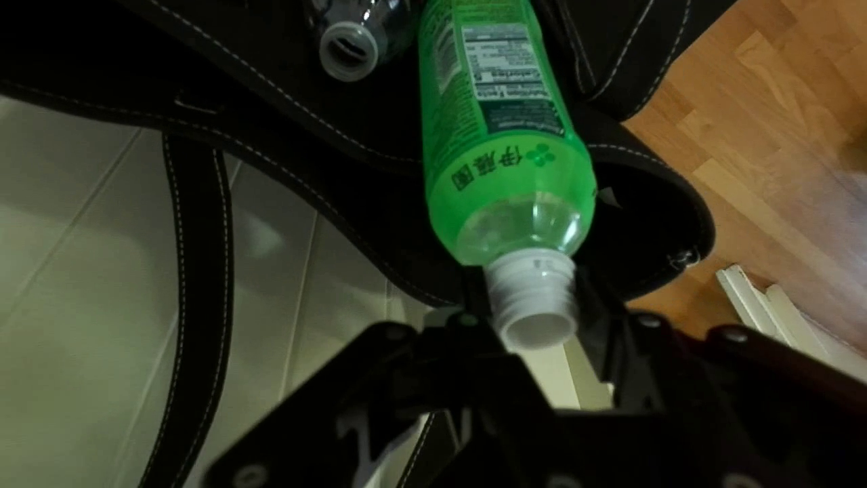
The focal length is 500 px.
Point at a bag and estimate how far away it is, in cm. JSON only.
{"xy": [89, 43], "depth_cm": 25.4}
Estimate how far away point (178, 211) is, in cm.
29.1
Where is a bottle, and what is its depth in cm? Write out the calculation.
Pixel: (510, 180)
Edge pixels: (424, 177), (592, 170)
Span in the image = sqrt((592 - 424)^2 + (177 - 170)^2) = 168 px
Actual span ≈ 6.0 cm
Depth = focal length * actual span / span in the image = 500 * 6.0 / 168 = 17.9 cm
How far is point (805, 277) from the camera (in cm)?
145.6
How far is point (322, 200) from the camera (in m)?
0.275
